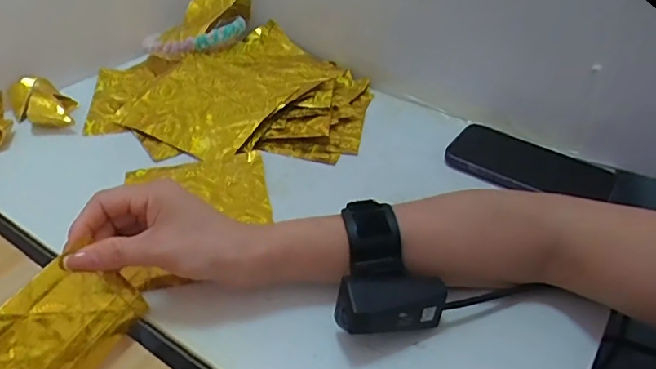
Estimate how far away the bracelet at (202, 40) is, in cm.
64.5
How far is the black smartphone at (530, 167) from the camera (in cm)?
50.2
